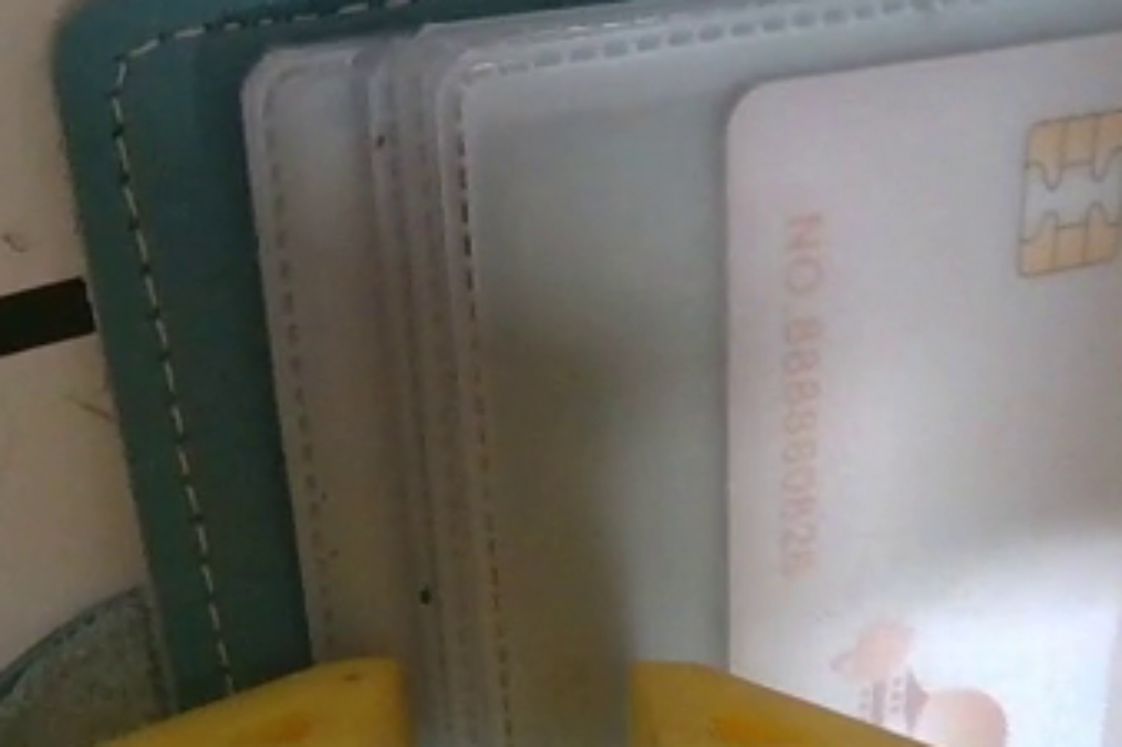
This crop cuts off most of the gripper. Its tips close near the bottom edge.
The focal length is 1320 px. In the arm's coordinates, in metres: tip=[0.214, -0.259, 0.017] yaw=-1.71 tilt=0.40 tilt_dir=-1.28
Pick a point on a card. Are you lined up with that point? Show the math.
Card: pixel (1040, 283)
Spot straight below the gripper: (511, 721)
Error right in the image ~ 0.039 m
Error up in the image ~ 0.031 m
Image right, in the arm's axes = (cos(yaw), sin(yaw)) = (cos(-1.71), sin(-1.71)) = (-0.139, -0.990)
Image up, in the arm's axes = (-sin(yaw), cos(yaw)) = (0.990, -0.139)
Move = error right * image right + error up * image up = 0.039 * (-0.139, -0.990) + 0.031 * (0.990, -0.139) = (0.025, -0.043) m
New position = tip + move = (0.214, -0.259) + (0.025, -0.043) = (0.239, -0.302) m
Distance to move = sqrt(0.025**2 + (-0.043)**2) = 0.050 m
Lined up (within 0.02 m)? 0.050 >= 0.02, so no
